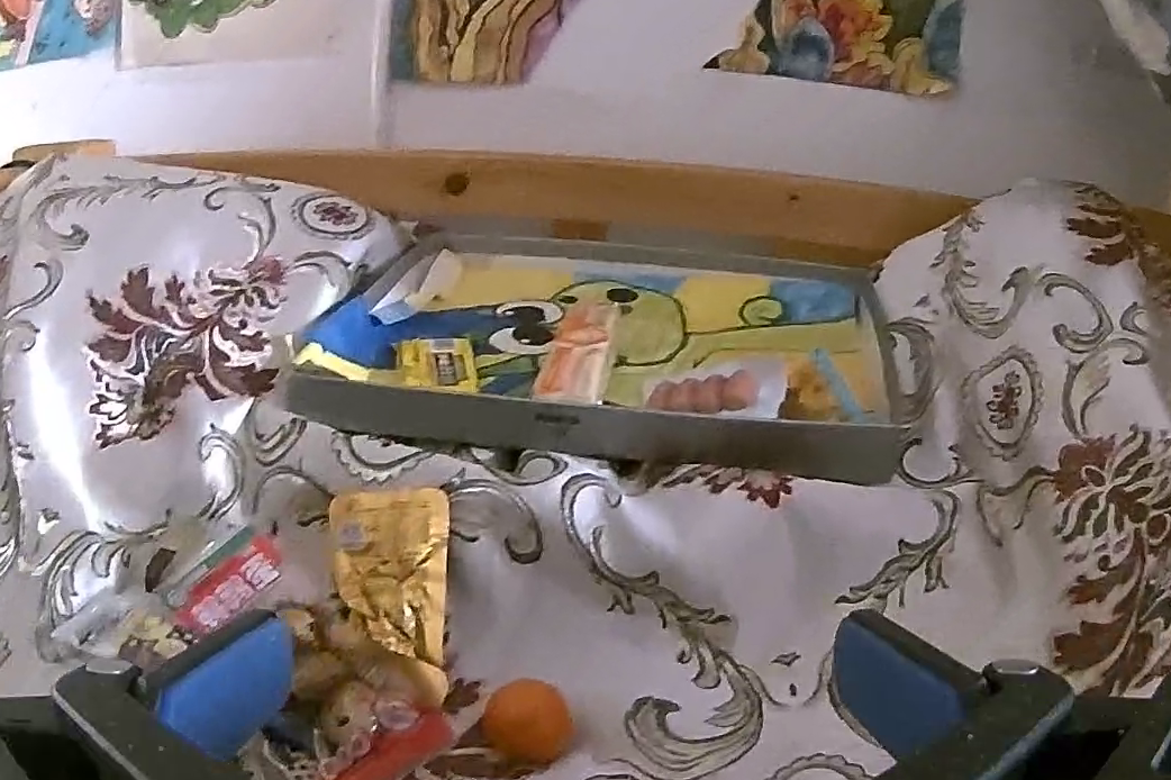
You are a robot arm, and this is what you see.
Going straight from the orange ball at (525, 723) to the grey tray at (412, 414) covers 20 cm.
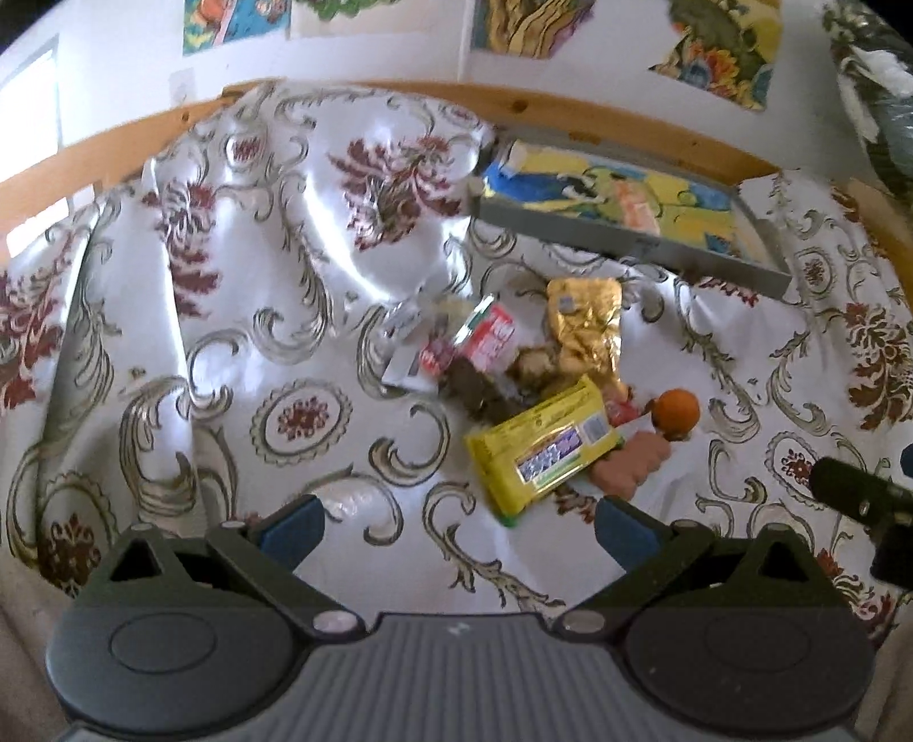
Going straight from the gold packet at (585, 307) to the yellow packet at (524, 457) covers 14 cm.
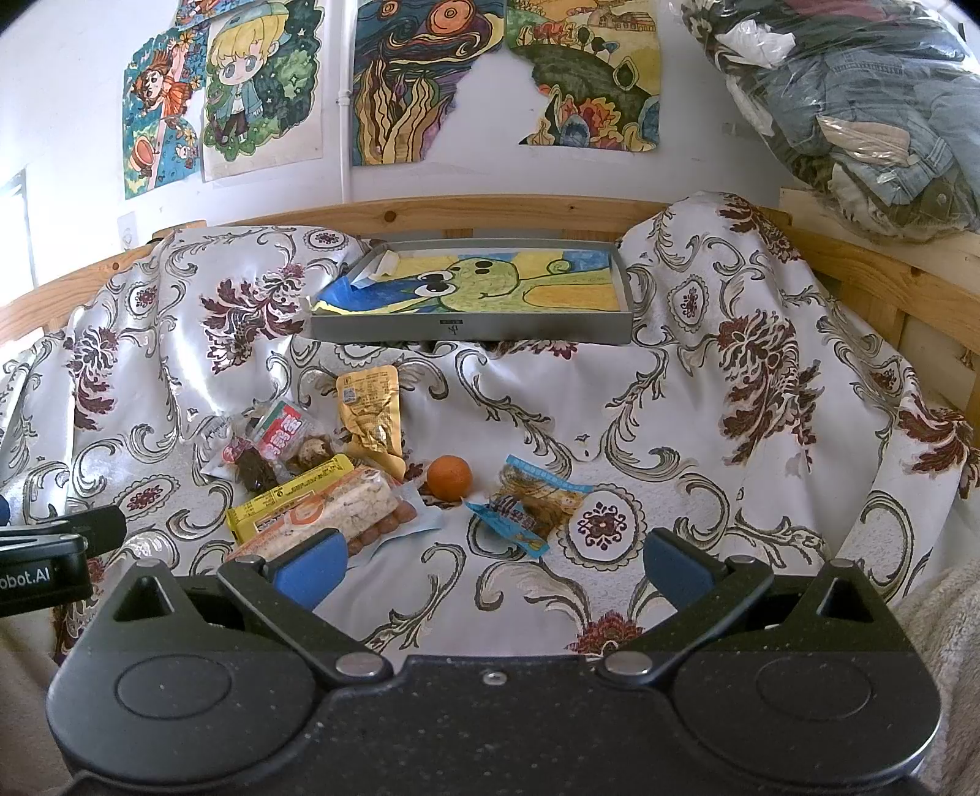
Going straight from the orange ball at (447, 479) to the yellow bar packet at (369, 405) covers 10 cm.
